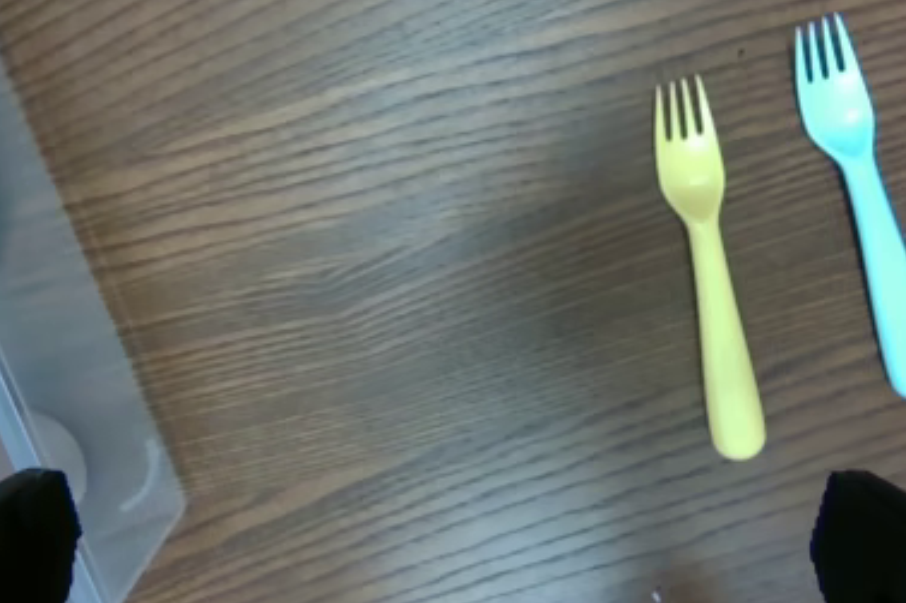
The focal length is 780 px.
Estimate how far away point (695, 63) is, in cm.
31.1
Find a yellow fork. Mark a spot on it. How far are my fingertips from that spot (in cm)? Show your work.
Where the fingertips would meet: pixel (431, 516), depth: about 9.5 cm
Yellow fork: pixel (688, 152), depth: about 30.9 cm
Forward = object depth - fingertip depth = 30.9 - 9.5 = 21.4 cm
Right of the fingertips: about 10.1 cm
Down from the fingertips: about -6.6 cm
Straight-line distance = sqrt(forward^2 + right^2 + down^2) = sqrt(21.4^2 + 10.1^2 + (-6.6)^2) = 24.6 cm
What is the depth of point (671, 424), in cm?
33.4
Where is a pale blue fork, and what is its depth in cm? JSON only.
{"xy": [832, 85], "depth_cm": 29.8}
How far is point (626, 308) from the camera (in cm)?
32.9
